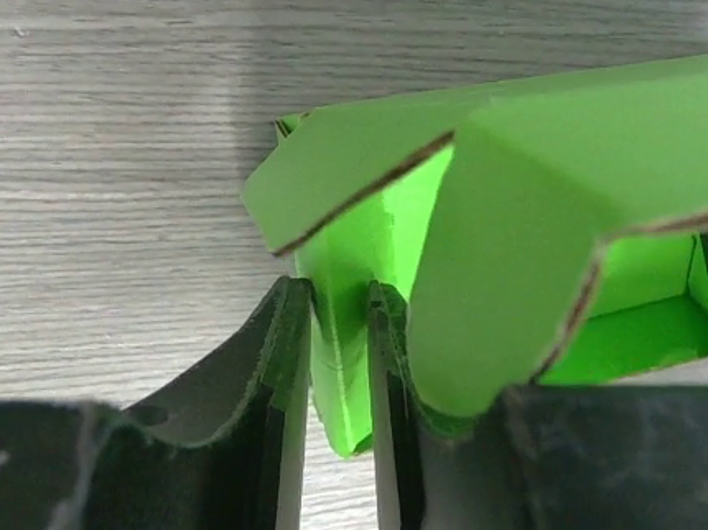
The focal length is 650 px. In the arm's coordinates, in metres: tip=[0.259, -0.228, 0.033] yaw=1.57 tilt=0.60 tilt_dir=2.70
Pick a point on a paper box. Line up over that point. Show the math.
Paper box: at (535, 211)
Spot straight below the gripper: (337, 295)
Offset right in the image ≈ 0.002 m
Offset up in the image ≈ 0.044 m
Image right, in the arm's axes = (cos(yaw), sin(yaw)) = (cos(1.57), sin(1.57)) = (0.001, 1.000)
Image up, in the arm's axes = (-sin(yaw), cos(yaw)) = (-1.000, 0.001)
Move = offset right × image right + offset up × image up = 0.002 × (0.001, 1.000) + 0.044 × (-1.000, 0.001) = (-0.044, 0.002) m
New position = tip + move = (0.259, -0.228) + (-0.044, 0.002) = (0.215, -0.226) m
Length of the move = √((-0.044)² + 0.002²) = 0.044 m
Lined up before the move (within 0.02 m)? 0.044 ≥ 0.02, so no
